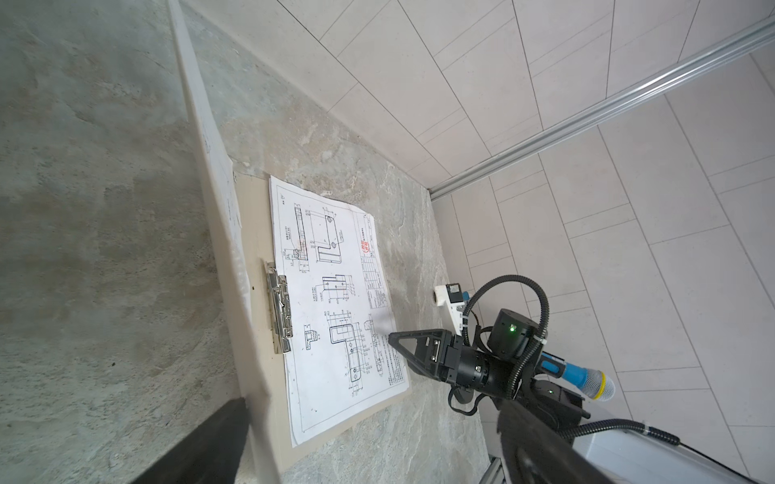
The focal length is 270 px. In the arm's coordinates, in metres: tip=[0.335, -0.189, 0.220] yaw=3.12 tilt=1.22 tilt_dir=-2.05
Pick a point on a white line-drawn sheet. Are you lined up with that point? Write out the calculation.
White line-drawn sheet: at (345, 370)
Going straight down, the gripper lands at: (159, 424)
Gap right in the picture ≈ 0.199 m
Gap up in the picture ≈ 0.060 m
Picture right, in the arm's axes = (cos(yaw), sin(yaw)) = (cos(3.12), sin(3.12)) = (-1.000, 0.022)
Picture up, in the arm's axes = (-sin(yaw), cos(yaw)) = (-0.022, -1.000)
Move = gap right × picture right + gap up × picture up = 0.199 × (-1.000, 0.022) + 0.060 × (-0.022, -1.000) = (-0.200, -0.056) m
New position = tip + move = (0.335, -0.189) + (-0.200, -0.056) = (0.135, -0.245) m
Distance to move = √((-0.200)² + (-0.056)²) = 0.208 m
Lined up (within 0.02 m)? 0.208 ≥ 0.02, so no
